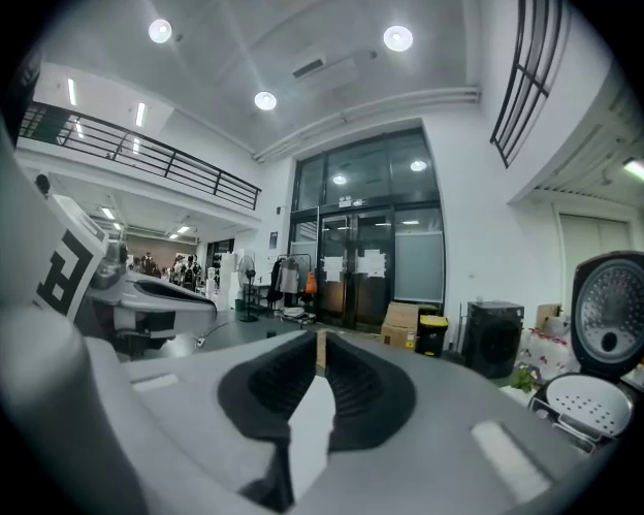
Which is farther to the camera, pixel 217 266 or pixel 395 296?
pixel 217 266

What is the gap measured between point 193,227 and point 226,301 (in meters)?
2.575

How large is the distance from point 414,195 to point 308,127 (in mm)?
3017

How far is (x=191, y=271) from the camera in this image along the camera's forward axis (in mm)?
3728

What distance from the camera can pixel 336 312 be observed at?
3.170m

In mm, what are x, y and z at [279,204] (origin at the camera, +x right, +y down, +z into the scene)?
(-1161, -1428, 3992)

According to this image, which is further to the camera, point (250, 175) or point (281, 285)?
point (250, 175)

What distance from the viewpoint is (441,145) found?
208.6 cm

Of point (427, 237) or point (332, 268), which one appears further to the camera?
point (332, 268)

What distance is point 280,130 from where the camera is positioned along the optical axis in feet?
11.152

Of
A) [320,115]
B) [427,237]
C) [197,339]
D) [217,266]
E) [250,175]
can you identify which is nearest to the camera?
[197,339]

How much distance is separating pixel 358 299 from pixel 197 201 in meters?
4.080

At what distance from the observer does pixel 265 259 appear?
3989 millimetres

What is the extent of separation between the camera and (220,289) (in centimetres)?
412.4

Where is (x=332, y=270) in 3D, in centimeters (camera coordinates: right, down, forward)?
(23.5, 29.3, 333.7)

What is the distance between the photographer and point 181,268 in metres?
3.526

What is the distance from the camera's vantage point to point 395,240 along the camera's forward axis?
9.061 ft

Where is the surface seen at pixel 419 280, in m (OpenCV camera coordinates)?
(1.733, 0.405, 2.475)

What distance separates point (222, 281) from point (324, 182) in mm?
4060

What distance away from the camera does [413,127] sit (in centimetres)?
259.6

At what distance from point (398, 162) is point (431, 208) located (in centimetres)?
125.6

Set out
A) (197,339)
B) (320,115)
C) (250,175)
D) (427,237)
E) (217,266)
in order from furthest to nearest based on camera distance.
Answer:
(217,266) > (250,175) > (320,115) > (427,237) > (197,339)

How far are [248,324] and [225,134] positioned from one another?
15.854 feet
